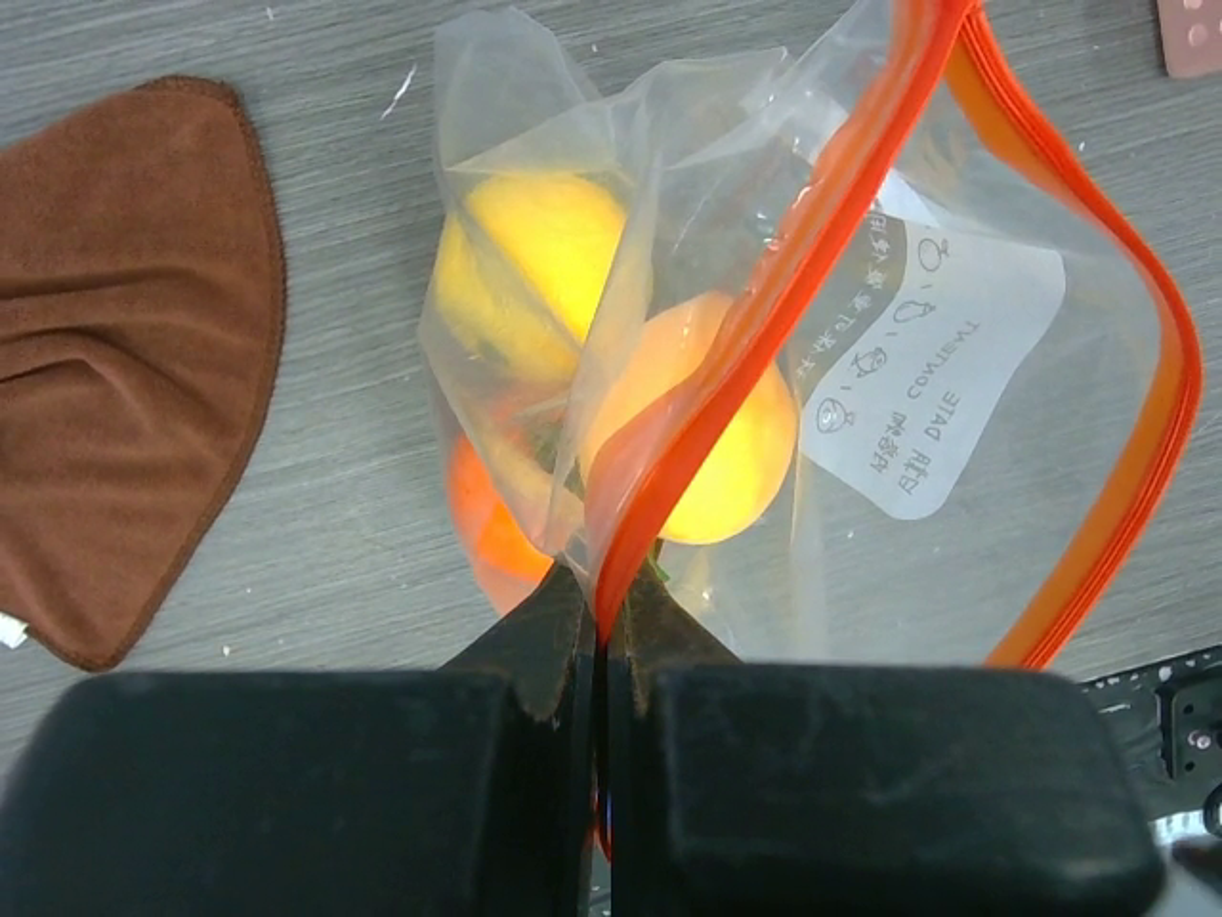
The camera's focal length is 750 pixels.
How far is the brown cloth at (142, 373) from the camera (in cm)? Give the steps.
Real size: about 23.8 cm
Edge pixels: (142, 86), (142, 631)
Apparent size = 631 - 86 = 545 px
Distance = focal length * real size / apparent size = 750 * 23.8 / 545 = 32.8 cm
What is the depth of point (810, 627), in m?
0.40
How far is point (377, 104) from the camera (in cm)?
30.8
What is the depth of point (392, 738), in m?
0.03
